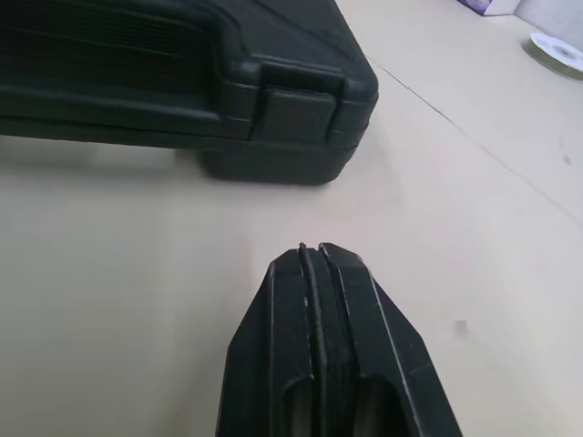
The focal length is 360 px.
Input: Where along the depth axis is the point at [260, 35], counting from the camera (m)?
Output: Roughly 0.131 m.
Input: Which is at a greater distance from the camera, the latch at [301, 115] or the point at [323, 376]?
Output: That's the latch at [301, 115].
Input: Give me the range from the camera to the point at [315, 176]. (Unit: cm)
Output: 16.8 cm, roughly.
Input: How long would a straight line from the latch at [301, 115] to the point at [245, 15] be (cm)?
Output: The distance is about 4.4 cm.
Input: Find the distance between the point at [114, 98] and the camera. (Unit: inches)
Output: Looks like 4.6 in.
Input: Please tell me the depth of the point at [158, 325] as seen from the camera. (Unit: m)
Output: Looks like 0.113 m.
